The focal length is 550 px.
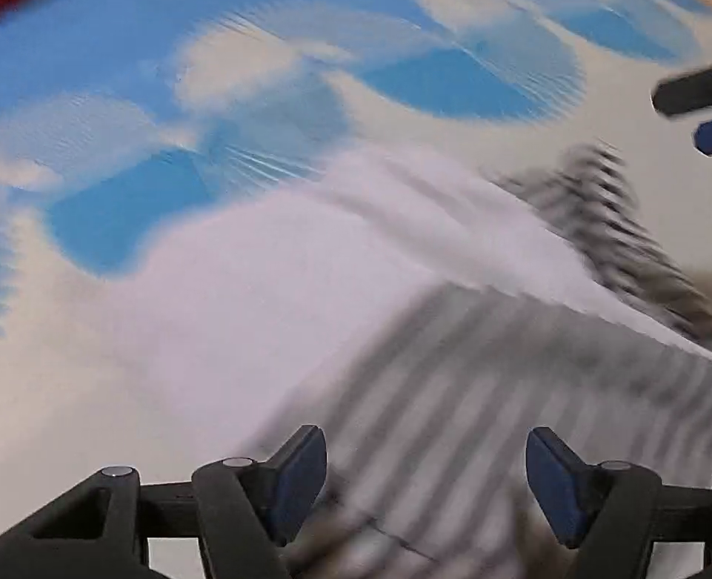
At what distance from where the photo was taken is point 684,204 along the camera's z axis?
1.338ft

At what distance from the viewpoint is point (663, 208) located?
0.404 metres

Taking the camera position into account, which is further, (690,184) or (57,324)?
(690,184)

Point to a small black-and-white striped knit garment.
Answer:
(519, 404)

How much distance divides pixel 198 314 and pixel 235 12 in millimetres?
418

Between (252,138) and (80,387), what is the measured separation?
0.781 feet

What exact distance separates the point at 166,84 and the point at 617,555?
0.519 metres

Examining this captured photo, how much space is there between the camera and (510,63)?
518 millimetres

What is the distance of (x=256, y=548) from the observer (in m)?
0.072

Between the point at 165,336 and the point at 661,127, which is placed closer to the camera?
the point at 165,336

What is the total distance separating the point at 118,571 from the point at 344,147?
39.1 centimetres

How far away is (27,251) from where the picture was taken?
357 millimetres

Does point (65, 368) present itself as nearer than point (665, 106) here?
No

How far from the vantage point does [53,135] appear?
43.4 centimetres

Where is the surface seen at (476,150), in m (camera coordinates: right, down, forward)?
(0.096, -0.113, 0.428)

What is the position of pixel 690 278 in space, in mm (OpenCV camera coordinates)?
(252, -10, 362)

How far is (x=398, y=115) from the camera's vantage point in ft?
1.485

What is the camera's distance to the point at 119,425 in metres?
0.273
